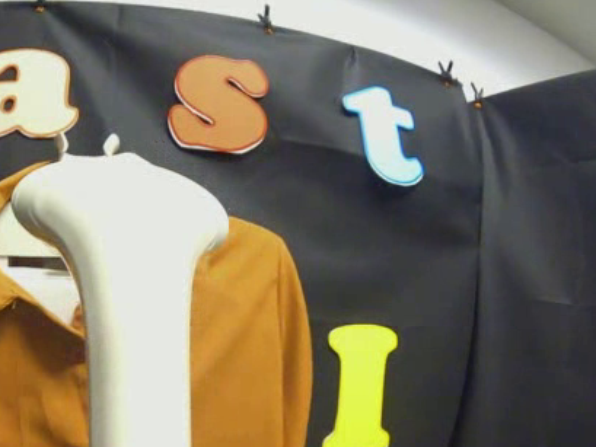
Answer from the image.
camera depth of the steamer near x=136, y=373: 11.1 centimetres.
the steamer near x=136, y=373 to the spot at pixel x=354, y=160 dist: 96.9 centimetres.
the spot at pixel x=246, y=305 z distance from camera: 40.7 centimetres.
